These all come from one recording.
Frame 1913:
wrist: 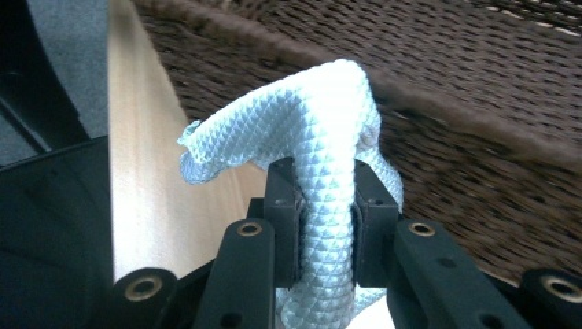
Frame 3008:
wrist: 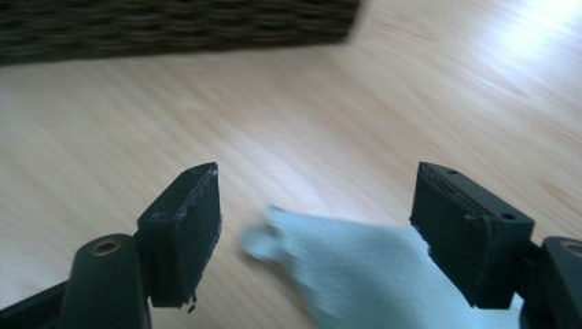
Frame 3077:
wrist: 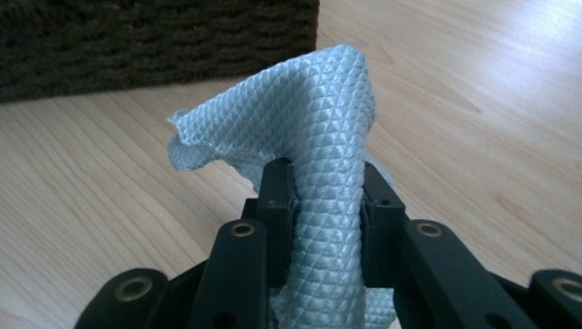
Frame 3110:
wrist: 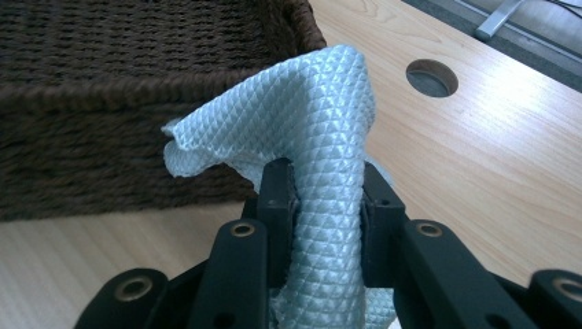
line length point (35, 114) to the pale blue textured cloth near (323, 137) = 11.2 cm
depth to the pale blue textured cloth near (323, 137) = 7.9 cm
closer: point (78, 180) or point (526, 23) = Point (78, 180)
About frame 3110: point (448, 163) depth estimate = 23.7 cm
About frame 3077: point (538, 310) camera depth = 5.5 cm
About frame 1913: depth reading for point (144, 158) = 21.9 cm
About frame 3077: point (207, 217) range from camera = 17.6 cm
